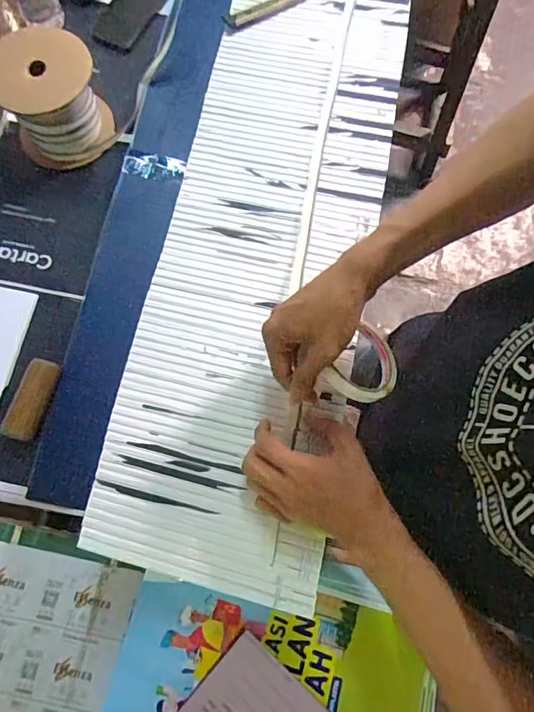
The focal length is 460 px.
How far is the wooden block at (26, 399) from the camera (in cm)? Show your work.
Endpoints: (50, 361), (14, 440)
True size ≈ 11.4 cm
Size in the image = √((50 - 14)² + (440 - 361)²) = 87 px
Distance = focal length × true size / size in the image = 460 × 11.4 / 87 = 60.3 cm
